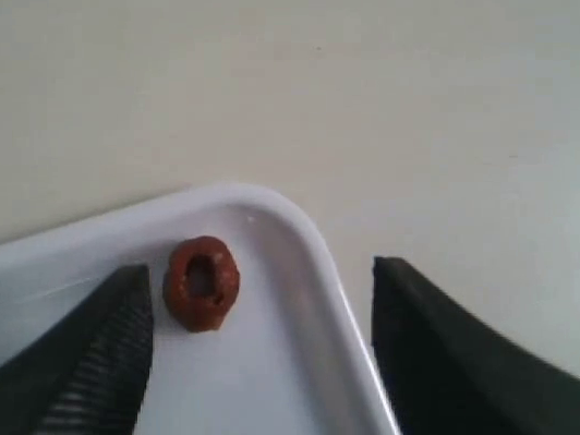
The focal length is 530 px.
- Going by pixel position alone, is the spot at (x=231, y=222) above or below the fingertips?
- Above.
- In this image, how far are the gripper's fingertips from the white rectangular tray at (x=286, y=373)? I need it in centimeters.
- 5.5 centimeters.
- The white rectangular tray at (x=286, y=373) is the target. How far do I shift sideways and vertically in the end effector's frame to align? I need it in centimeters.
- Right by 0.8 centimeters and down by 4.6 centimeters.
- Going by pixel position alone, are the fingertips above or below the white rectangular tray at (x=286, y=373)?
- Above.
